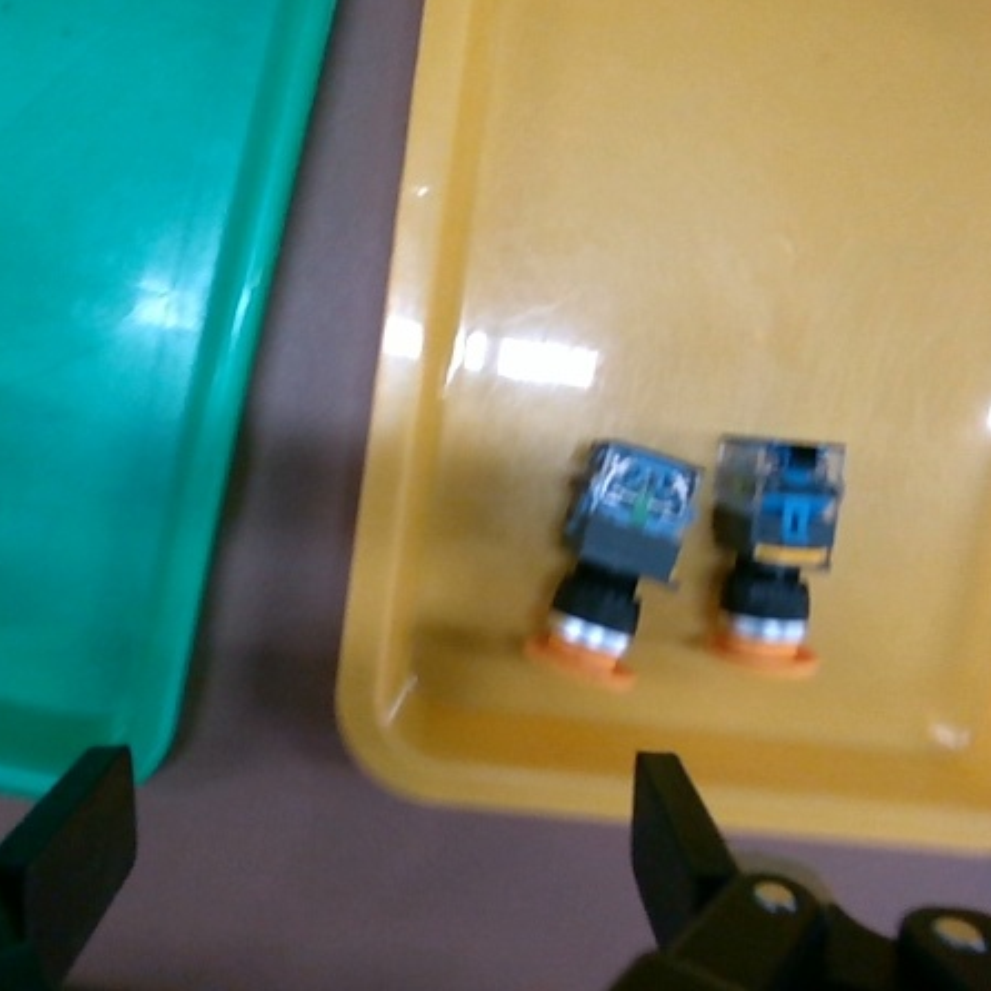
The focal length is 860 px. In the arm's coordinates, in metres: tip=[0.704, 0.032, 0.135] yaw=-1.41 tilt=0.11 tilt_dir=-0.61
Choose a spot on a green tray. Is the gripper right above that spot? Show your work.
Green tray: at (14, 141)
Going straight down, the gripper lands at: (384, 634)
Error right in the picture ≈ -0.118 m
Error up in the picture ≈ 0.163 m
Picture right, in the arm's axes = (cos(yaw), sin(yaw)) = (cos(-1.41), sin(-1.41)) = (0.160, -0.987)
Picture up, in the arm's axes = (-sin(yaw), cos(yaw)) = (0.987, 0.160)
Move = error right × picture right + error up × picture up = -0.118 × (0.160, -0.987) + 0.163 × (0.987, 0.160) = (0.142, 0.143) m
Target = tip + move = (0.704, 0.032) + (0.142, 0.143) = (0.846, 0.175) m
Length of the move = √(0.142² + 0.143²) = 0.202 m
Lined up (within 0.02 m)? 0.202 ≥ 0.02, so no
